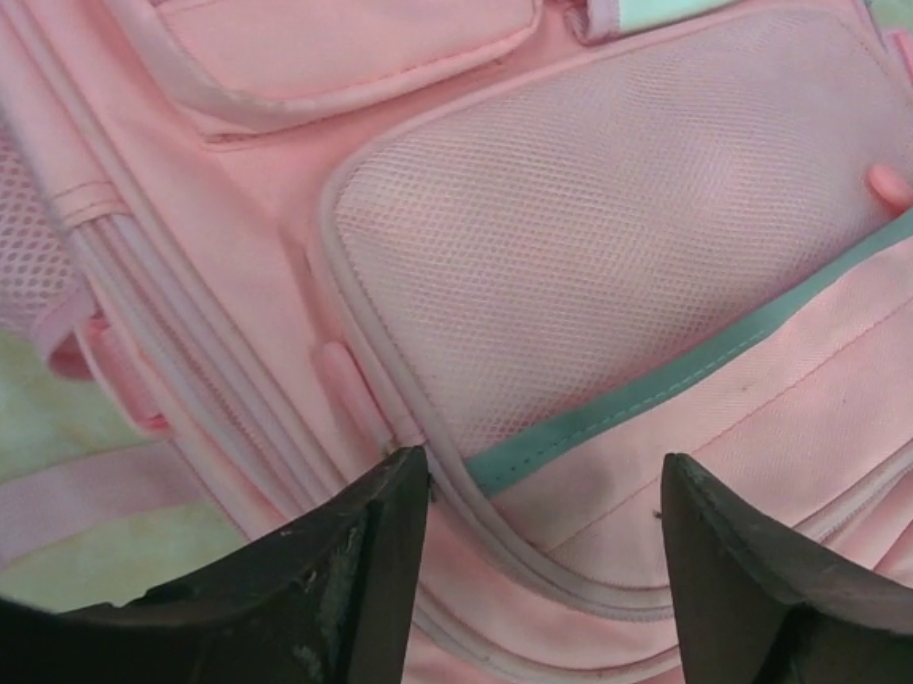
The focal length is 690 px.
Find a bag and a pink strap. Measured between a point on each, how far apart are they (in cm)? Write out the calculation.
Bag: pixel (559, 239), depth: about 17.8 cm
Pink strap: pixel (132, 481), depth: about 23.7 cm
Difference across the image: about 16.3 cm
Depth difference = 23.7 - 17.8 = 5.9 cm
Straight-line distance = sqrt(difference across the image^2 + depth difference^2) = sqrt(16.3^2 + 5.9^2) = 17.3 cm
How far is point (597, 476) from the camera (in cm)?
16.1
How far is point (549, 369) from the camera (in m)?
0.169
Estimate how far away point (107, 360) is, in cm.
16.4
